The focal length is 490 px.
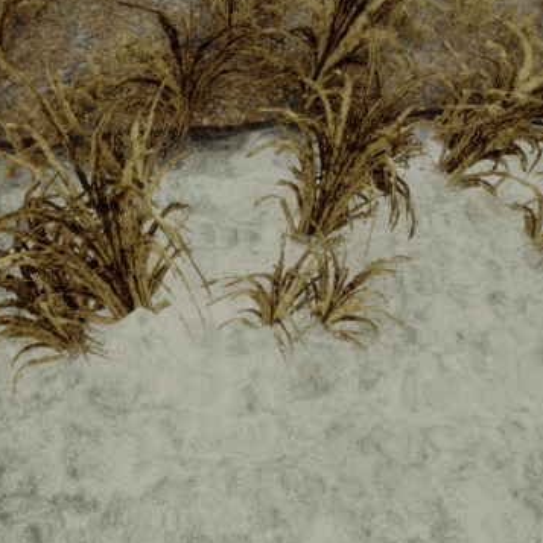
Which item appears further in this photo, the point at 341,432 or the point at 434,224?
the point at 434,224

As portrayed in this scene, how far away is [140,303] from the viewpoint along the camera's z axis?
120 inches

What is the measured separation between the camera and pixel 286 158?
3800 mm

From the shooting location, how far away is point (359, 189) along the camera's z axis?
8.26ft

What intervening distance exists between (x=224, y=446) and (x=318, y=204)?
156 cm

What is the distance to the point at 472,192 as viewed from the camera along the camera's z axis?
160 inches

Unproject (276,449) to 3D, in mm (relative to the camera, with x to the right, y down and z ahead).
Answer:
(49, 1055, 3137)

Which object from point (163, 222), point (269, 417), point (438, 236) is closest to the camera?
point (163, 222)

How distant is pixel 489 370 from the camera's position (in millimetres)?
3457

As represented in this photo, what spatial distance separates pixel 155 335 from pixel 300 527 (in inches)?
56.3

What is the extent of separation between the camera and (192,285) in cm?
349

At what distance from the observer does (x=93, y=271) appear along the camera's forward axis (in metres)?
2.38

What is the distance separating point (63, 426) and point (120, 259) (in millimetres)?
1209

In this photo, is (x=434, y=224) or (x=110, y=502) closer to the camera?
(x=110, y=502)

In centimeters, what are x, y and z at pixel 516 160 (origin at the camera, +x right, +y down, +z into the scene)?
(226, -102, 417)

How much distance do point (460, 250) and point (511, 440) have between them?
4.63ft

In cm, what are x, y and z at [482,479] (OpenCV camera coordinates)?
(136, 130, 317)

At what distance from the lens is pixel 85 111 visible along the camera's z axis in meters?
3.53

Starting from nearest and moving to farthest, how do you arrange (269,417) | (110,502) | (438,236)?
1. (110,502)
2. (269,417)
3. (438,236)

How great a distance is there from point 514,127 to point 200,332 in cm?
247

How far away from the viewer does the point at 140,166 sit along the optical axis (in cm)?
281

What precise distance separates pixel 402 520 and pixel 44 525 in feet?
6.45

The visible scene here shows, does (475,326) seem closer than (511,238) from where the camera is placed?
Yes
